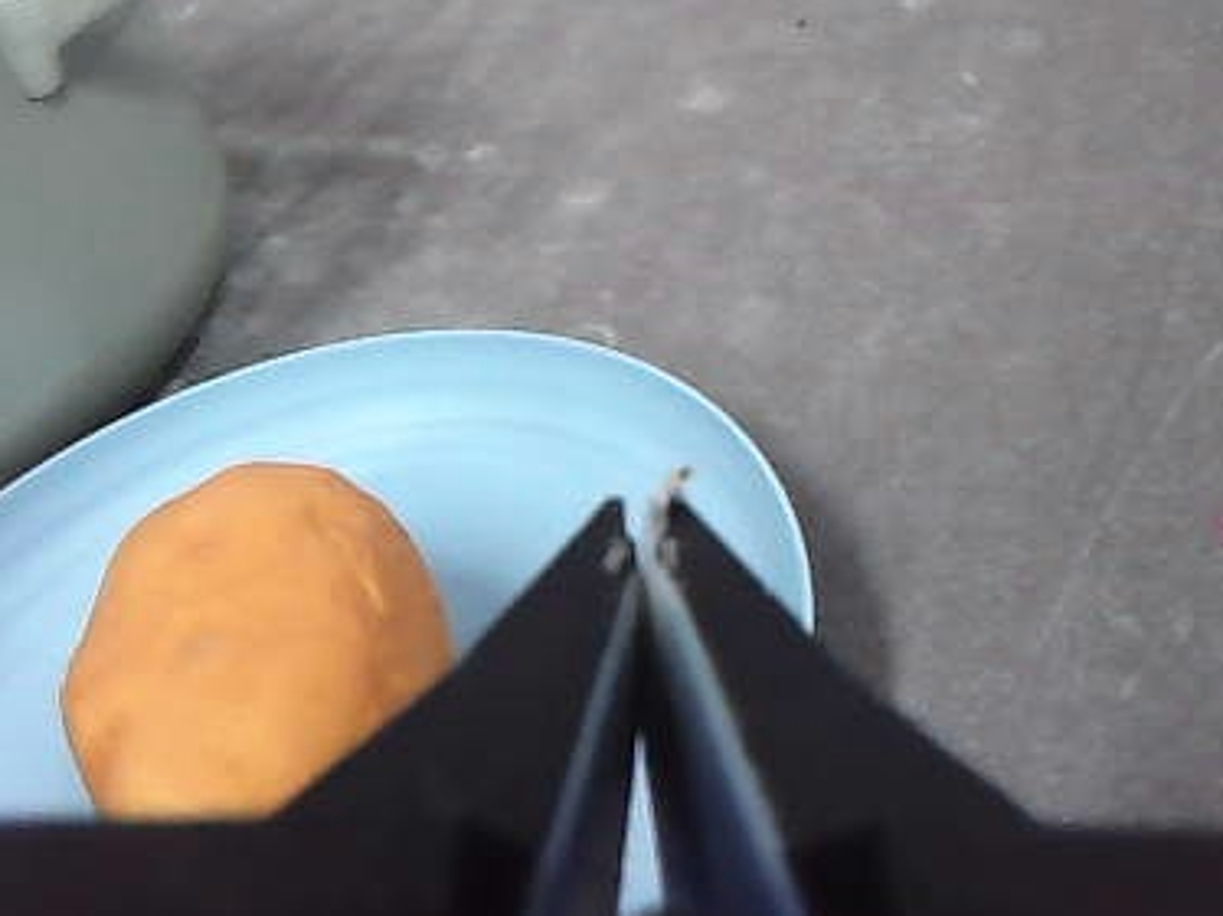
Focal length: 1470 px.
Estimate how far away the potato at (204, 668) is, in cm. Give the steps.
Actual size ≈ 6.4 cm
Edge pixels: (80, 768), (394, 517)
Size in the image = sqrt((394 - 80)^2 + (768 - 517)^2) = 402 px
Depth = focal length * actual size / size in the image = 1470 * 6.4 / 402 = 23.4 cm
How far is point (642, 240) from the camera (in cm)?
41.5
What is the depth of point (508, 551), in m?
0.312
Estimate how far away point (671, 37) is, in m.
0.523
